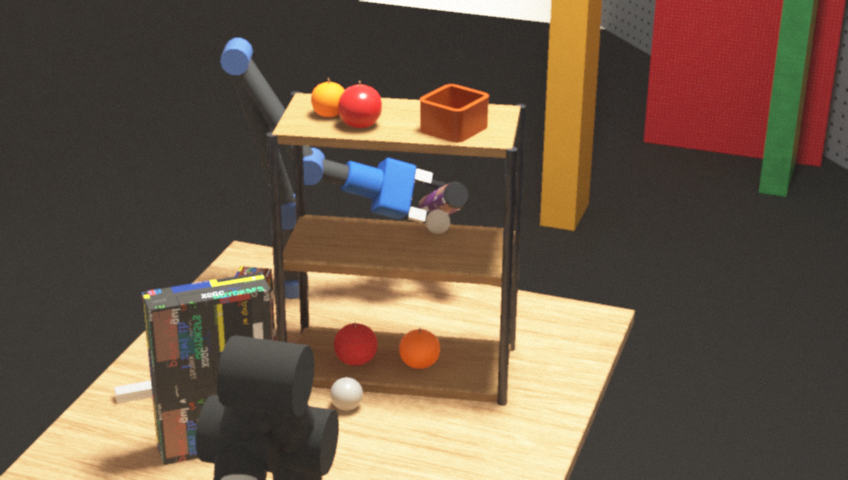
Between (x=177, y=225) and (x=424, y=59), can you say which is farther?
(x=424, y=59)

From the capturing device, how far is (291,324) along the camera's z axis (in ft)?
8.96

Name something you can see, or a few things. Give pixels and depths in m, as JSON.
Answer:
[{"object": "block", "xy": [133, 392], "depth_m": 2.491}, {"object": "ball", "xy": [346, 394], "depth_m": 2.444}]

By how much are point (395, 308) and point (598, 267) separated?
2035 mm

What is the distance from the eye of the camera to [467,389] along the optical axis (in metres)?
2.51

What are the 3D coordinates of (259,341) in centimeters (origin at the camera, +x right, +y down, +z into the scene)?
(-21.9, 13.5, 189.0)

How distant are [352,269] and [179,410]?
37.4 centimetres

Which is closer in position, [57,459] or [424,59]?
[57,459]

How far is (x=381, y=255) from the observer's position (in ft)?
8.03

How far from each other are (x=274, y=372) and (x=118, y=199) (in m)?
3.44

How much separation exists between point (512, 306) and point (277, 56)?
13.283ft

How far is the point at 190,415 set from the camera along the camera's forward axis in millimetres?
2309

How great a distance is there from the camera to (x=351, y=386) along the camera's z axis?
2450 millimetres

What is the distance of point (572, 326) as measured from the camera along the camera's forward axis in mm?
2730

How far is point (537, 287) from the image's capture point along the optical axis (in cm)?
459.8

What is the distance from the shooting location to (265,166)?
8.849ft

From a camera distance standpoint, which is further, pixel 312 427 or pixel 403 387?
pixel 403 387

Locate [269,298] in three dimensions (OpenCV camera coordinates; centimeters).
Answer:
(-24.6, 9.3, 226.2)
